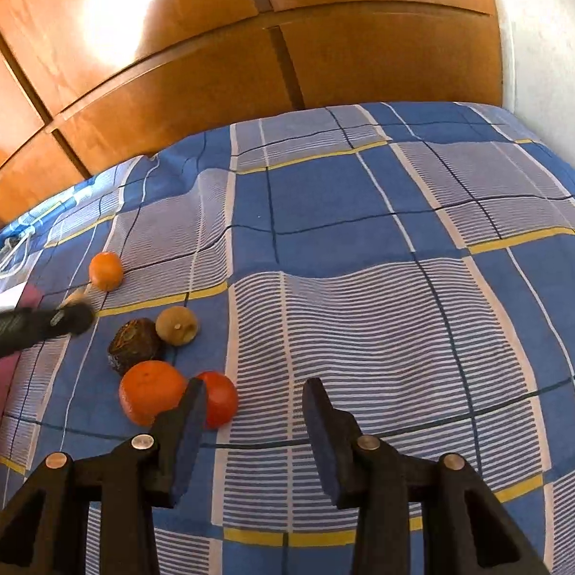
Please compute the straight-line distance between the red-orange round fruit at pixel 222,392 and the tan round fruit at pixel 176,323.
about 6.0 centimetres
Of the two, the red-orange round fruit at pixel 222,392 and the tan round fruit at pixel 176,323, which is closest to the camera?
the red-orange round fruit
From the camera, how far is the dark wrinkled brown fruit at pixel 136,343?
about 17.7 centimetres
